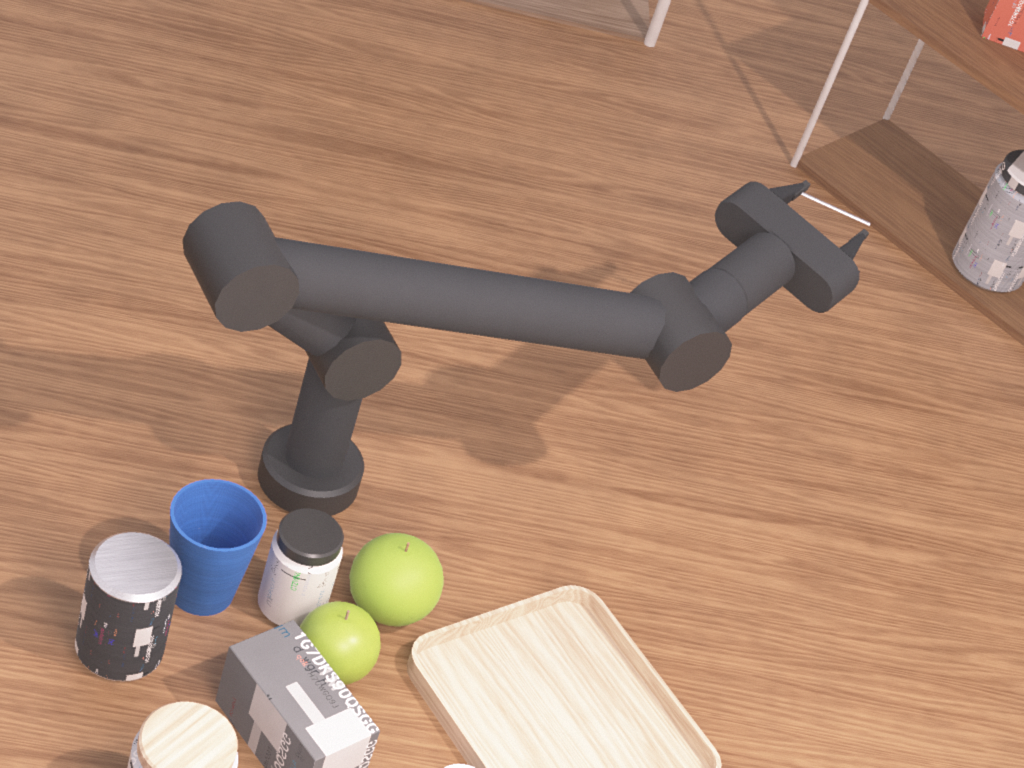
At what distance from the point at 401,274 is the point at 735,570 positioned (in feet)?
1.61

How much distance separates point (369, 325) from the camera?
1.79 meters

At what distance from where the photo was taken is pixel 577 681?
1.85 m

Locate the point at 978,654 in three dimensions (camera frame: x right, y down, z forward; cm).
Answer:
(44.7, 25.9, 200.4)

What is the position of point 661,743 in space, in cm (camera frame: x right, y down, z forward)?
(13.0, 31.3, 182.2)

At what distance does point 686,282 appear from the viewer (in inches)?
73.21

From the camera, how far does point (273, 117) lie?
2.33m

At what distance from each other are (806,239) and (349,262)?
0.46 meters

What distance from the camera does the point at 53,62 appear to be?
230.5cm

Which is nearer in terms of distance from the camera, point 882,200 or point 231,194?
point 231,194

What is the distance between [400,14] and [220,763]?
4.017 feet

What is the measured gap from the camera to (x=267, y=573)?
1787 millimetres

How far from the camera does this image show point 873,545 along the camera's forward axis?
6.816ft

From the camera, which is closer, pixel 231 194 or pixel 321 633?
pixel 321 633

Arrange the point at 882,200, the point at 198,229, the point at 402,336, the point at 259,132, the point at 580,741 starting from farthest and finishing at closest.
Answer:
the point at 882,200, the point at 259,132, the point at 402,336, the point at 580,741, the point at 198,229

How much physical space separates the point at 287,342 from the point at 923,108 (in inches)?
40.45

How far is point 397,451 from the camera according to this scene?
78.87 inches
